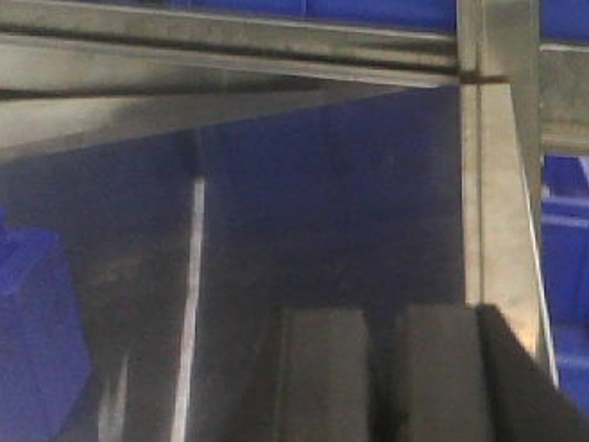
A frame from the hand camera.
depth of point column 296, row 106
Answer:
roughly 676 millimeters
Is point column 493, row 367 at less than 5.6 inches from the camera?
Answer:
yes
